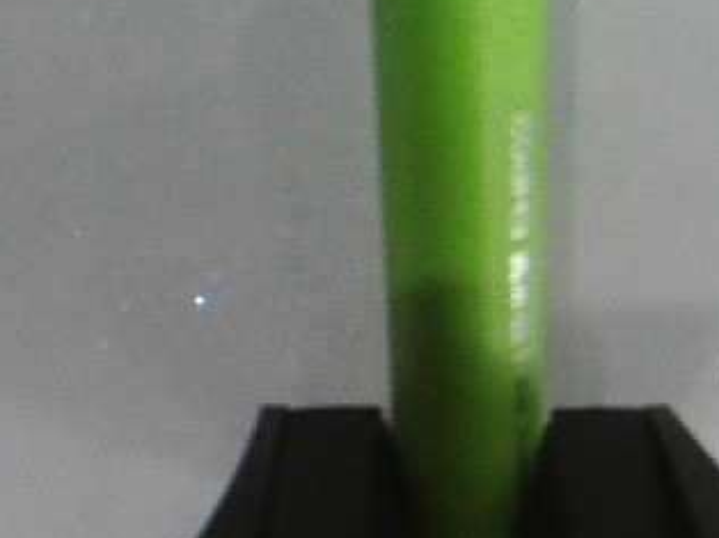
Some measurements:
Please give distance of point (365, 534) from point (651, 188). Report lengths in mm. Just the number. 52
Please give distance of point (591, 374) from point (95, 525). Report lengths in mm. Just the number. 66
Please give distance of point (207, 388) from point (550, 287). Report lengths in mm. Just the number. 43
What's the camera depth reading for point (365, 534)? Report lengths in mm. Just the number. 93
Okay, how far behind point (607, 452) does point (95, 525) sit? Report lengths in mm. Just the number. 44
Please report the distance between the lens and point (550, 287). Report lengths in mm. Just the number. 128
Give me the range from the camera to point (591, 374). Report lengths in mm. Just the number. 132
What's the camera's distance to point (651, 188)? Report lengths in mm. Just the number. 122
